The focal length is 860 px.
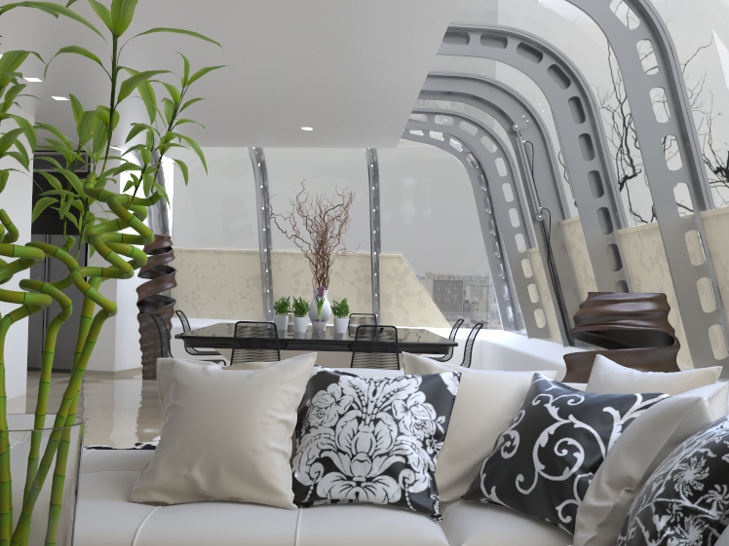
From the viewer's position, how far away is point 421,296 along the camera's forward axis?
11.9 meters

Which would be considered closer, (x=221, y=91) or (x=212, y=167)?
(x=221, y=91)

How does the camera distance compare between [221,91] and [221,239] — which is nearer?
[221,91]

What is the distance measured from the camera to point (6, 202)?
8.60m

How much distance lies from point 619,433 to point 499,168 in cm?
806

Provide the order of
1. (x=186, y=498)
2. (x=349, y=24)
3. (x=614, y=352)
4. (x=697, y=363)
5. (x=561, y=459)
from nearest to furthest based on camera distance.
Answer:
(x=561, y=459) < (x=186, y=498) < (x=614, y=352) < (x=697, y=363) < (x=349, y=24)

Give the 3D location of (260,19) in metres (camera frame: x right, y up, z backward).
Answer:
(-0.66, 1.61, -5.61)

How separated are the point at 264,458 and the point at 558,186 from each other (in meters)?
5.89

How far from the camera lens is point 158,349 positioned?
10.9m

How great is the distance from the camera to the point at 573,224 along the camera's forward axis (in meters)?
7.73

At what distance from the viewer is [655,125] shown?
5.15 meters

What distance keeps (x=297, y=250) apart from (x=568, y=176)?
5938mm

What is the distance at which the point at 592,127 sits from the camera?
6.69 metres

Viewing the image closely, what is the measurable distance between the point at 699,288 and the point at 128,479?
379 cm

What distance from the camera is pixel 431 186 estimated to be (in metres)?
11.5

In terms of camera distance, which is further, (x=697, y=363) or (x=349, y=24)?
(x=349, y=24)

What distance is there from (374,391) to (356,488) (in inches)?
13.5

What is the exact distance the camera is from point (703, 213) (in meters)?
5.03

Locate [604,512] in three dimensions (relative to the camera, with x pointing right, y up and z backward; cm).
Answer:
(64, -64, -226)

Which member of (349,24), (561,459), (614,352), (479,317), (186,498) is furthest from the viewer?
(479,317)

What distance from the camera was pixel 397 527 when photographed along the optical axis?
2571 mm

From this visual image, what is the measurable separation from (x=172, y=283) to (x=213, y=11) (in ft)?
19.5

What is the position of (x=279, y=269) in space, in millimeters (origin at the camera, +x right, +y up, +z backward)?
(-1187, 51, -12184)
